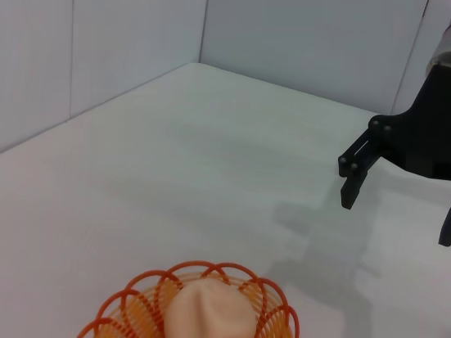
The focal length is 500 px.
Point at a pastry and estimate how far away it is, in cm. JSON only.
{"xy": [209, 313], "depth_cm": 32.0}
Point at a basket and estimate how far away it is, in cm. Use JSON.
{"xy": [192, 305], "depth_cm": 32.3}
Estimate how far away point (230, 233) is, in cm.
50.2
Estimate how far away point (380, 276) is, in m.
0.488
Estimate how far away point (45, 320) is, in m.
0.368
